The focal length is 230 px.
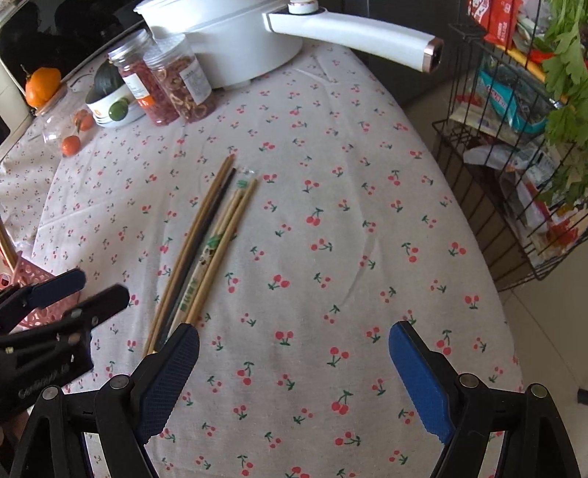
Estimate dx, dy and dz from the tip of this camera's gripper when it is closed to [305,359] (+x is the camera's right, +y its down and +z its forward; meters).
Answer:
(0.006, 0.047, 0.062)

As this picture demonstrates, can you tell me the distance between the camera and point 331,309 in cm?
20.4

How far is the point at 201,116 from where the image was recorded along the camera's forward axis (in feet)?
1.080

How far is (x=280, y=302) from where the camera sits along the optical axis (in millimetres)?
214

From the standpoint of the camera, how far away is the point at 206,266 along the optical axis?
235mm

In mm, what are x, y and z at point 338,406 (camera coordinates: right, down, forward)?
(31, 113, 170)

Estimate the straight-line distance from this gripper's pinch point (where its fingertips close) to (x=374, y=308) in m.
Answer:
0.091

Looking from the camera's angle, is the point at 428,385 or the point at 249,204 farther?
the point at 249,204

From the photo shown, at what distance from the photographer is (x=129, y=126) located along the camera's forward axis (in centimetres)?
36.6

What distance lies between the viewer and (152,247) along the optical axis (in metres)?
0.259

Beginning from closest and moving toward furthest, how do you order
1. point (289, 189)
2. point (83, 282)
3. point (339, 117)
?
point (83, 282) < point (289, 189) < point (339, 117)

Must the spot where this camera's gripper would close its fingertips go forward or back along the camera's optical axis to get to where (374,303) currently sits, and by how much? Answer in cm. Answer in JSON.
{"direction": "forward", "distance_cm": 7.0}

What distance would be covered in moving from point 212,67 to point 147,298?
300 millimetres

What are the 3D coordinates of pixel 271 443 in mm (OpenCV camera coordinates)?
(-18, 146, 164)

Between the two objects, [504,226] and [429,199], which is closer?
[429,199]

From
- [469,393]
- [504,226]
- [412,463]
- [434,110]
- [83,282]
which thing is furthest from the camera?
[434,110]

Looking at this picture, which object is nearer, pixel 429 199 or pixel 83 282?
pixel 83 282

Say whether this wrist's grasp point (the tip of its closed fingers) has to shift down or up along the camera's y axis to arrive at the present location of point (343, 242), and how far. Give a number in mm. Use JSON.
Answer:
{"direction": "up", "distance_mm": 40}

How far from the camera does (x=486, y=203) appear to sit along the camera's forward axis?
34.1cm

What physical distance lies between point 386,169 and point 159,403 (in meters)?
0.258

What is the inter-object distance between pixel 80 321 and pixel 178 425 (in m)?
0.131

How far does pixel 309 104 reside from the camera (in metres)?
0.307

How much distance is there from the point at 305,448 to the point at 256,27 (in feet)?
1.450

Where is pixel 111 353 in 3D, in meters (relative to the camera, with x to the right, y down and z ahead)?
(-0.188, 0.108, 0.216)

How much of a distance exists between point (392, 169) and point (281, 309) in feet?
0.551

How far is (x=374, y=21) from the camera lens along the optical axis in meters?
0.201

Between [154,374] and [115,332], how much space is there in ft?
0.693
